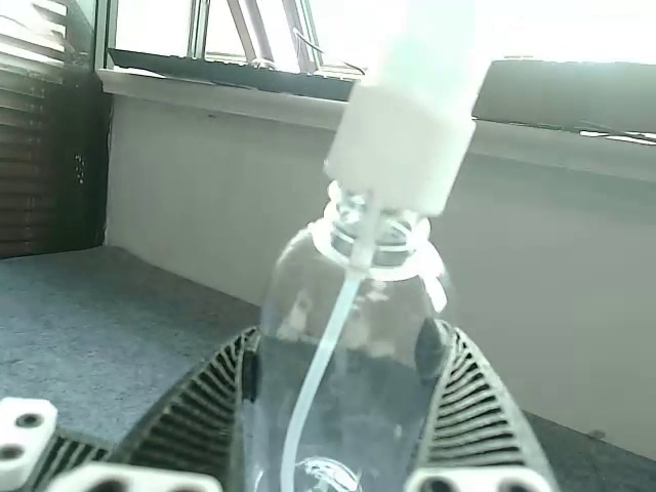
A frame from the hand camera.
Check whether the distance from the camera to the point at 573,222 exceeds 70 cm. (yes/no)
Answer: no
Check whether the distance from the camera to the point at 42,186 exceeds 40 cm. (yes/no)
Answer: yes
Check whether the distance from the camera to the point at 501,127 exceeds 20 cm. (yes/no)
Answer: yes
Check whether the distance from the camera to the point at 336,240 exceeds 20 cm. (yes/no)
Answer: no
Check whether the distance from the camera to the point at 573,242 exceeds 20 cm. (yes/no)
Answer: yes
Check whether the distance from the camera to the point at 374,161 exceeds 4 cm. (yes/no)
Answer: yes
